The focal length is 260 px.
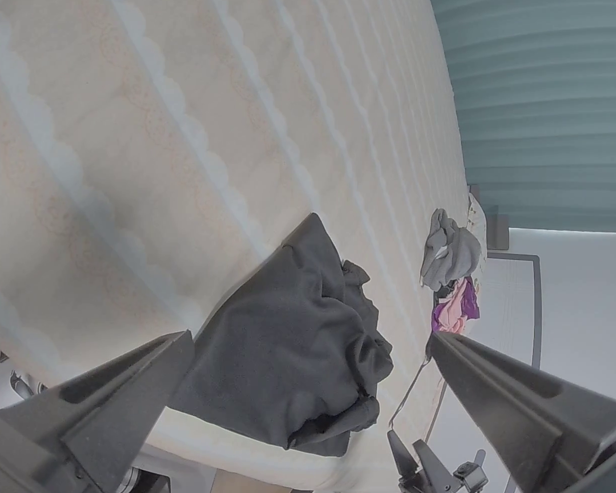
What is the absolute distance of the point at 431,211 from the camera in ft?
2.061

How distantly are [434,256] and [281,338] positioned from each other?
1.590ft

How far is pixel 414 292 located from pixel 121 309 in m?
0.553

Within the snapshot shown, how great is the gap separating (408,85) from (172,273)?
547 millimetres

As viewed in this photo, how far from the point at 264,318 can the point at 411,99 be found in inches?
20.67

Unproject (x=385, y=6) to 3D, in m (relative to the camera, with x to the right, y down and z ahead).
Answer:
(0.152, -0.463, 0.364)

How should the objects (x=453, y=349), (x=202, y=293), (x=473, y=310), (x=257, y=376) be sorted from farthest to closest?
(x=473, y=310) > (x=257, y=376) > (x=202, y=293) > (x=453, y=349)

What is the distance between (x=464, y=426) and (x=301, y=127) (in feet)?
4.260

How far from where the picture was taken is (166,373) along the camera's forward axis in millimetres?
79

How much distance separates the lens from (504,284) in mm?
1312

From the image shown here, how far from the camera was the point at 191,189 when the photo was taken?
0.519 feet

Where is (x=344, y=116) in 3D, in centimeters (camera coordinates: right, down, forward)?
(4.4, -15.3, 28.4)

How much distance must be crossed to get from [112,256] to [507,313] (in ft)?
5.348

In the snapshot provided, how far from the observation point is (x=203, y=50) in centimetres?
14.4

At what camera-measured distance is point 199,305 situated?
172 mm

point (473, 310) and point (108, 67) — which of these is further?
point (473, 310)

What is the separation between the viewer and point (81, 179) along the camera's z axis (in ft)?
0.350

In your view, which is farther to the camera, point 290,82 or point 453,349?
point 290,82

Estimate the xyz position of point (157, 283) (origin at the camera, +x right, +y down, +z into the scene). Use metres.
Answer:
(-0.092, 0.024, 0.148)

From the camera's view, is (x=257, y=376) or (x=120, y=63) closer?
(x=120, y=63)

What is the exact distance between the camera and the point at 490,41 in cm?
91.8

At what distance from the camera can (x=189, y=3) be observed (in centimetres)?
12.5

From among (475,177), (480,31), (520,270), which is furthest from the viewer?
(475,177)
